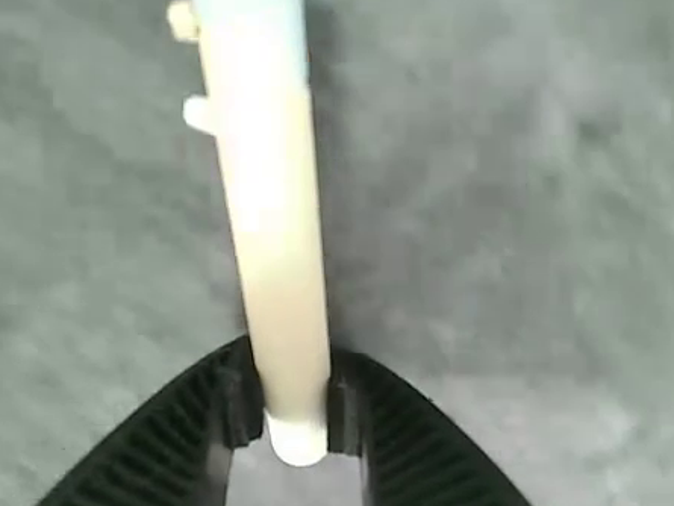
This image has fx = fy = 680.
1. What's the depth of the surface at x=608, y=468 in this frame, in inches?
Roughly 5.5 in.
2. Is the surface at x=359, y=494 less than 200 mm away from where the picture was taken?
Yep.
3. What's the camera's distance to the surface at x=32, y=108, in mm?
Roughly 94 mm.
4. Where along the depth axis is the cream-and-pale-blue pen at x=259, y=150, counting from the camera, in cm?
Roughly 8.2 cm.
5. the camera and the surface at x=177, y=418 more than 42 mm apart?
Yep.
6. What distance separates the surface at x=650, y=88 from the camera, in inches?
Roughly 3.5 in.
